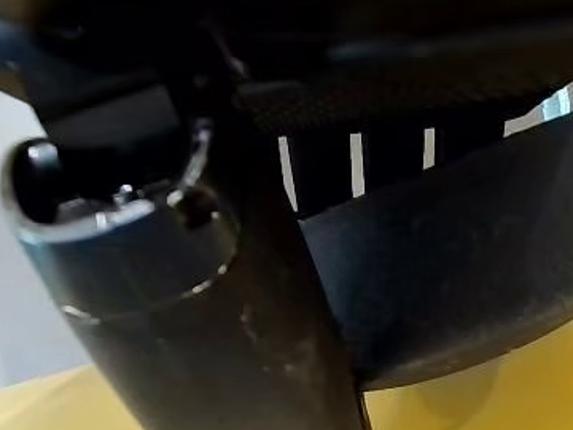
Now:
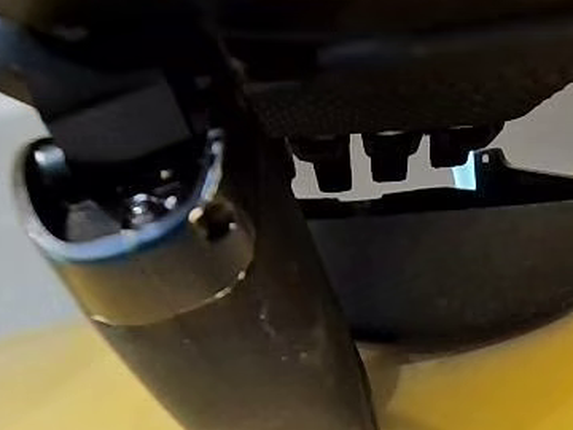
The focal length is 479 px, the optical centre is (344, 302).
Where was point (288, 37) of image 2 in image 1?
on the gripper
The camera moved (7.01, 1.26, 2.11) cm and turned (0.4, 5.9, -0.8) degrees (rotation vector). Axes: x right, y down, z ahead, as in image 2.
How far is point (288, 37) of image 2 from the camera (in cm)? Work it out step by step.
Match in image 1: it moves with the camera, so can't triangulate
Depth ≈ 5.2 cm
